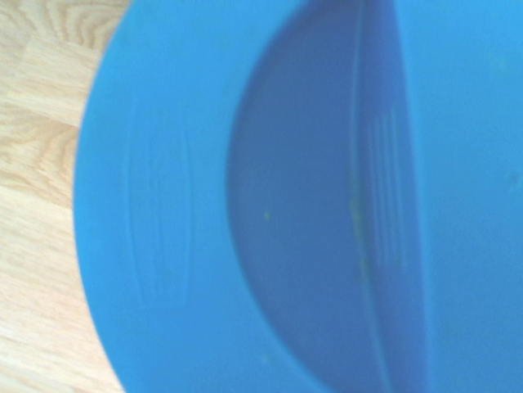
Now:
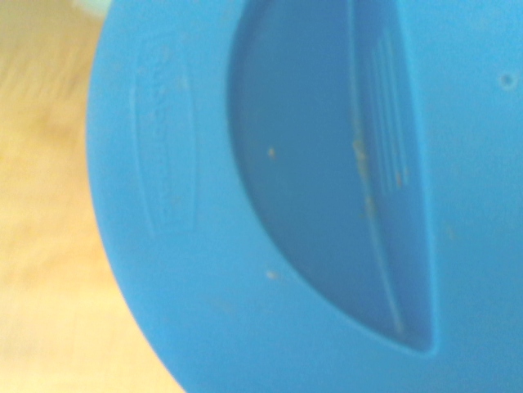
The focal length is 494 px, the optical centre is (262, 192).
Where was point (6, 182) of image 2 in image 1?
out of view
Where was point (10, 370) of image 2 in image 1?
out of view
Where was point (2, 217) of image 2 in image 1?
out of view
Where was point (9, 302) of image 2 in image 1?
out of view
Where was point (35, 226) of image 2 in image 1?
out of view
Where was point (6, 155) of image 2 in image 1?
out of view
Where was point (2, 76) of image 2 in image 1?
out of view
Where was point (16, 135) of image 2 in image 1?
out of view
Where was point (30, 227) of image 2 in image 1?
out of view
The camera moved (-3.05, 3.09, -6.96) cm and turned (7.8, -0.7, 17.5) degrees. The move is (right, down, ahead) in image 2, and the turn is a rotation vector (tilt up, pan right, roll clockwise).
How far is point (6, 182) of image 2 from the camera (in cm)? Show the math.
Same point in image 1: out of view, so can't triangulate
Depth ≈ 39.4 cm
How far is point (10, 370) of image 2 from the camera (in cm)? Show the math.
Same point in image 1: out of view, so can't triangulate
Depth ≈ 36.7 cm
